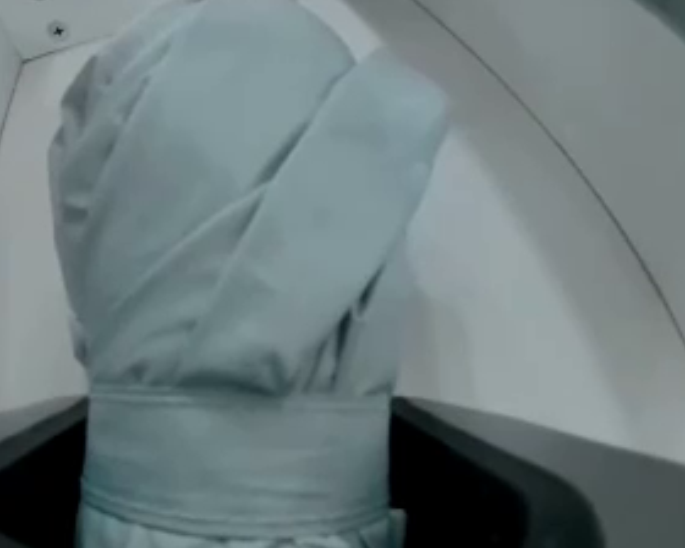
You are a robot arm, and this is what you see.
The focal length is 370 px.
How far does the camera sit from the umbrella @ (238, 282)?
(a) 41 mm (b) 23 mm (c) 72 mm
c
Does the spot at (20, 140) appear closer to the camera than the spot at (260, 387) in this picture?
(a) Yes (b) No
b
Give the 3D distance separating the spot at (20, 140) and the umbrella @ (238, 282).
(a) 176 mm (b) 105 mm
a
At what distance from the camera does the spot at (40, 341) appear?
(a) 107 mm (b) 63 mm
a
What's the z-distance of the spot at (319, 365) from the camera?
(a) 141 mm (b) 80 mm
b
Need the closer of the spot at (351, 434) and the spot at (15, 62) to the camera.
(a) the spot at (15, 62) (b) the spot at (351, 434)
b
